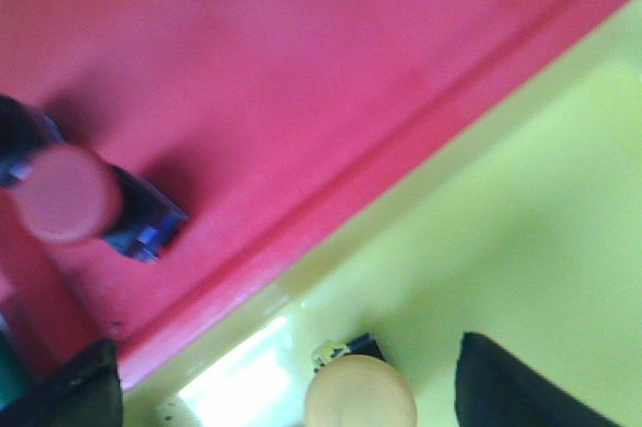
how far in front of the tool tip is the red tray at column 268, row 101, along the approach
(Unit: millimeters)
183
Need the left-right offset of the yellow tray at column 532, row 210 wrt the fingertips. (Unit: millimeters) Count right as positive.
+109
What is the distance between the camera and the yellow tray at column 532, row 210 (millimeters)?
251
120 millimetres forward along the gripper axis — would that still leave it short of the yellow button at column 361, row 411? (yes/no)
No.
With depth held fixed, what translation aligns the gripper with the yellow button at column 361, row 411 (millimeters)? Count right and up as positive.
[+22, -50]
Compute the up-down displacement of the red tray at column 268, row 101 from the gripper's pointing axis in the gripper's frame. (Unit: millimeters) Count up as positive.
+36
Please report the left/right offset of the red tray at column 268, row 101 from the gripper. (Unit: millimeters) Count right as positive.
-13
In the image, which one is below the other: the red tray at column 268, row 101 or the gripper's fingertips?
The gripper's fingertips.
